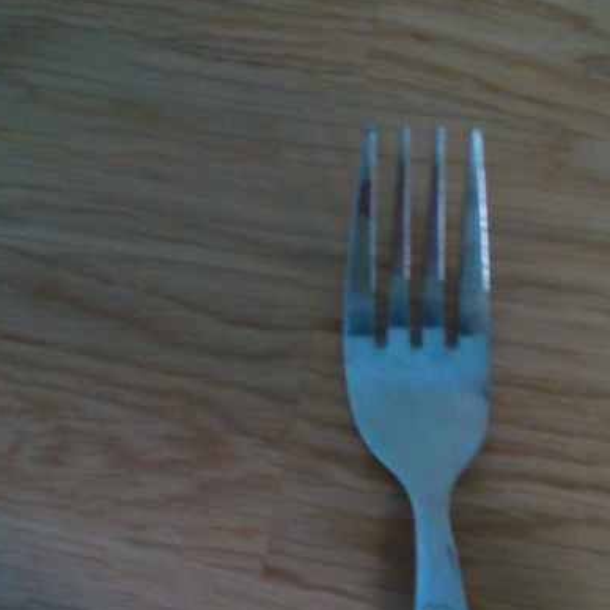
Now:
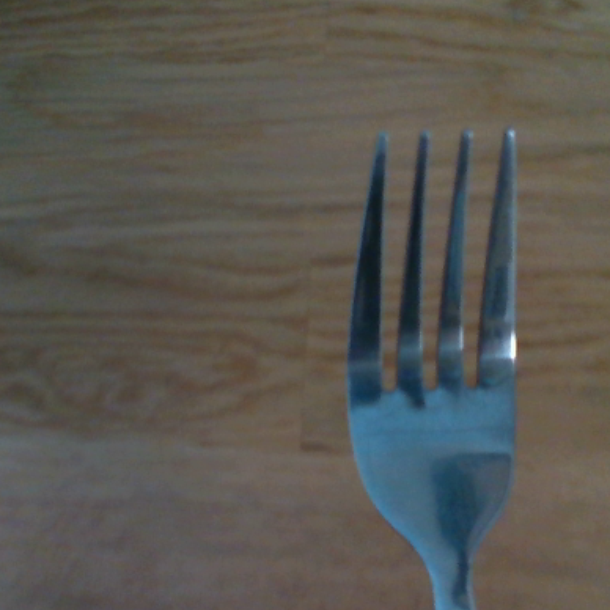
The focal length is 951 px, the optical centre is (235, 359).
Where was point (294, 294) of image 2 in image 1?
[282, 367]
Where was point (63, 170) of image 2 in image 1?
[25, 160]
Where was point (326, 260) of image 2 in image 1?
[329, 332]
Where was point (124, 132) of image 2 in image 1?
[110, 130]
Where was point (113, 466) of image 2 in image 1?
[9, 543]
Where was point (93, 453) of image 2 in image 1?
out of view
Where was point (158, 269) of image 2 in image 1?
[117, 303]
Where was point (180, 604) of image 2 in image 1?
out of view
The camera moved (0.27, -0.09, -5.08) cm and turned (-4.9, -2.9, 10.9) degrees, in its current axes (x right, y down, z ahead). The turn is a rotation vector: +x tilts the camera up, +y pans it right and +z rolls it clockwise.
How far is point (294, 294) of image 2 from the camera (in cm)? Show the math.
Match in image 1: (282, 367)
Lens distortion: small
With the camera's turn undone = (282, 367) rotated by (4.9, 2.9, -10.9) degrees = (323, 272)
Parallax in x = 323 − 294 = 29 px
Pixels from centre = 323 − 235 = 88 px
Depth = (focal length × move right − pixels from centre × move ahead) ÷ parallax = (951 × 0.27 − 88 × (-5.08)) ÷ 29 = (256.77 − (-447.04)) ÷ 29 = 703.81 ÷ 29 = 24.3 cm
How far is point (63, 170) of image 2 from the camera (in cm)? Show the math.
Match in image 1: (25, 160)
Lens distortion: small
With the camera's turn undone = (25, 160) rotated by (4.9, 2.9, -10.9) degrees = (29, 116)
Parallax in y = 116 − 170 = -54 px
Pixels from centre = 116 − 359 = -243 px
Depth = (focal length × move down − pixels from centre × move ahead) ÷ parallax = (951 × (-0.09) − (-243) × (-5.08)) ÷ (-54) = (-85.59 − 1234.44) ÷ (-54) = -1320.03 ÷ (-54) = 24.4 cm
